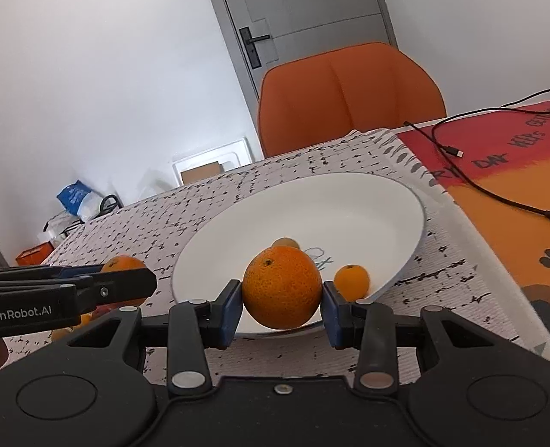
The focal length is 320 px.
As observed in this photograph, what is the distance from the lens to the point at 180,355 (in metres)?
0.067

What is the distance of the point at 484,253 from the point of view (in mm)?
195

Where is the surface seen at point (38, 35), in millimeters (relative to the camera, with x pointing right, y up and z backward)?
(-1579, 1210, -1402)

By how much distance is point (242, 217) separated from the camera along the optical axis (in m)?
0.325

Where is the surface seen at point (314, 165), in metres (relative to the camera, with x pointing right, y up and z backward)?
(0.057, 0.084, -0.456)

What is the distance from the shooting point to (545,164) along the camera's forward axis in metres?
0.276

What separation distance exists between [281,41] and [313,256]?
1569mm

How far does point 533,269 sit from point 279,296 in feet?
0.644

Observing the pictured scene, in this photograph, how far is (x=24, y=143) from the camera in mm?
1757

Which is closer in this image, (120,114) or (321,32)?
(321,32)

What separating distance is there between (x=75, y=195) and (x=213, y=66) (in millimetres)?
1173

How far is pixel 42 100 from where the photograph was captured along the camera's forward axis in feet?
5.336

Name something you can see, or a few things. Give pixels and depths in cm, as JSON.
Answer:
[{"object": "small orange fruit", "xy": [351, 281], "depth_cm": 20.3}]

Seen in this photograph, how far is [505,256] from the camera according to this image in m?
0.200

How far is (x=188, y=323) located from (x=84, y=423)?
4.4 centimetres

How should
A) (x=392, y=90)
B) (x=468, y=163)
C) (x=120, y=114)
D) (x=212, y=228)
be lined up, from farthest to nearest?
1. (x=120, y=114)
2. (x=392, y=90)
3. (x=468, y=163)
4. (x=212, y=228)

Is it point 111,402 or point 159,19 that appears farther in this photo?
point 159,19

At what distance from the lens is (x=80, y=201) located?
1774 millimetres
